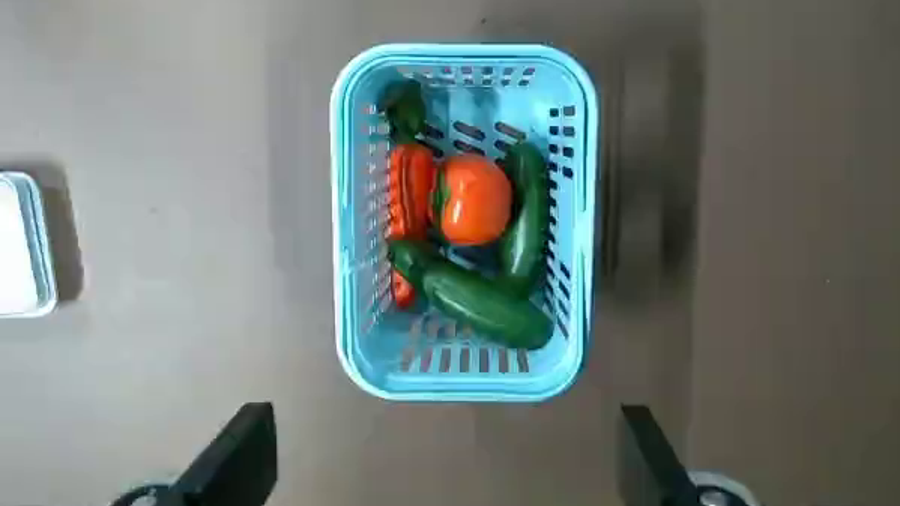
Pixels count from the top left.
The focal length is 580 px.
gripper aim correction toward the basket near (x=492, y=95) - 1.6 centimeters right and 11.5 centimeters up
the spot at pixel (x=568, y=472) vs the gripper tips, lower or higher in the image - lower
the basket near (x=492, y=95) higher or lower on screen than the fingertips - higher
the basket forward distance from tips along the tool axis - 43.4 centimeters
